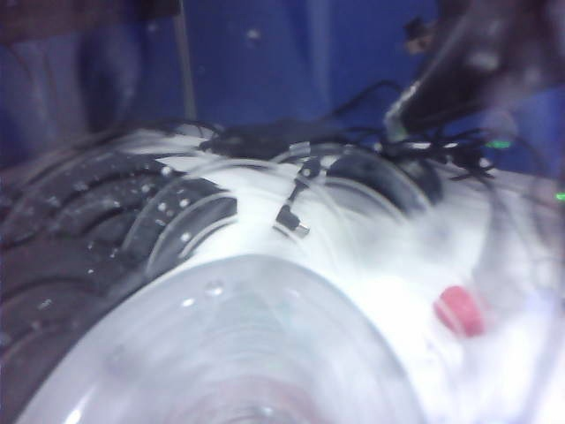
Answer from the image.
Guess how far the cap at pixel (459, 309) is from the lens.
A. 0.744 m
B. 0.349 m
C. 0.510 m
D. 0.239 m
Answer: D.
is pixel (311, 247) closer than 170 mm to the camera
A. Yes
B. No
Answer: B.
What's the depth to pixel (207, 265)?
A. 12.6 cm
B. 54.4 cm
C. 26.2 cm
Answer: C.
